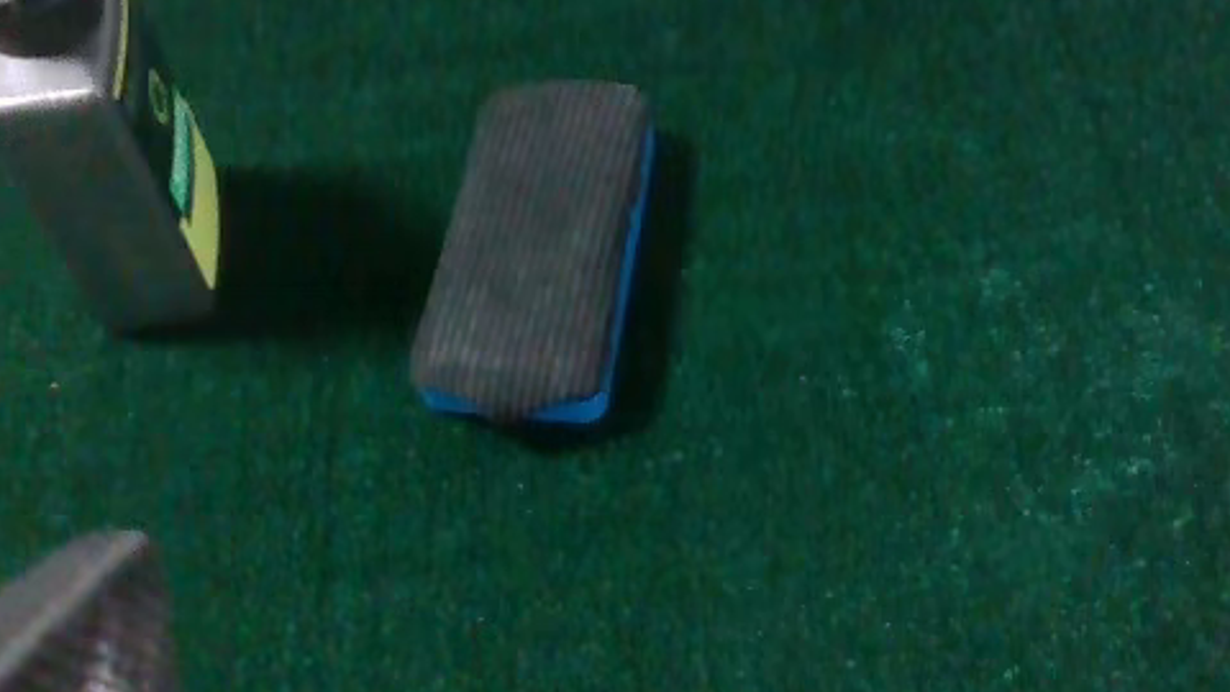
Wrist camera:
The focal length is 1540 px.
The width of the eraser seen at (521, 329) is 5.6cm.
